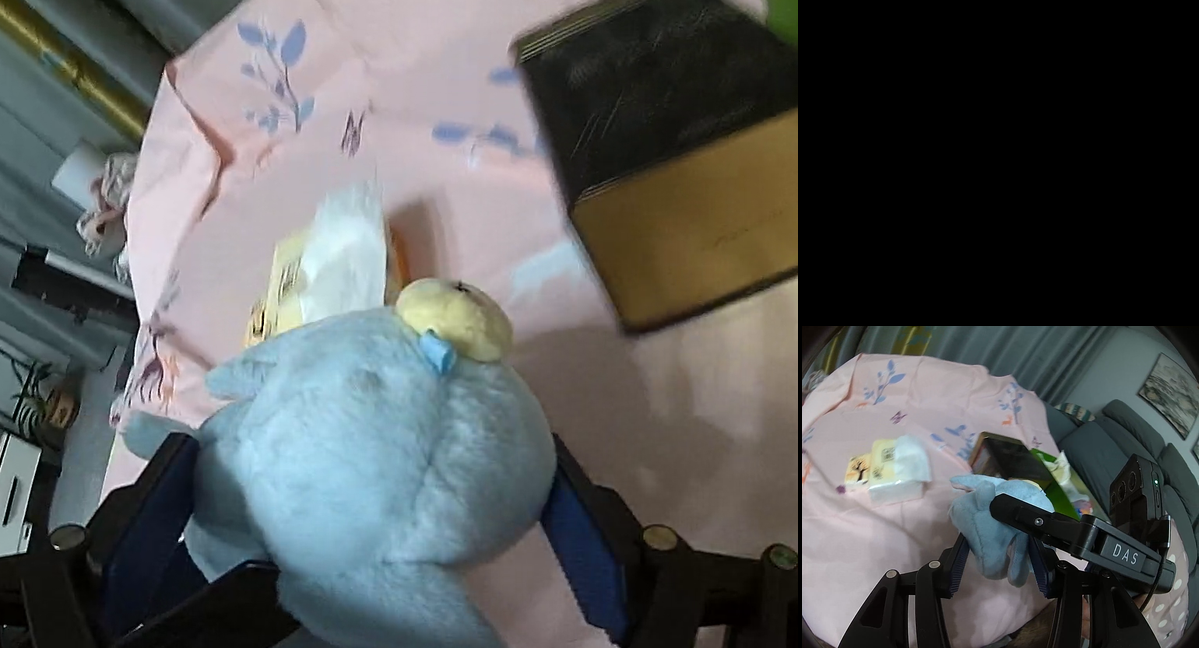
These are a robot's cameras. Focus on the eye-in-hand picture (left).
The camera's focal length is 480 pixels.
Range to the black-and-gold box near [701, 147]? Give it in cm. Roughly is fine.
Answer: approximately 12 cm
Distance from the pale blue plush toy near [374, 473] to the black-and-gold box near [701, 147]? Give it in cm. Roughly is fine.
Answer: approximately 13 cm
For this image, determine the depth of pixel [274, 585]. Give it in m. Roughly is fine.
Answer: approximately 0.08 m
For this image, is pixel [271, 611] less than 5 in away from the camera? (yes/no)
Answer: yes
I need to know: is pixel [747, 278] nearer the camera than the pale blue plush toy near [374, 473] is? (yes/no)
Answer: no
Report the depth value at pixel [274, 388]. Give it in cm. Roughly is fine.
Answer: approximately 10 cm
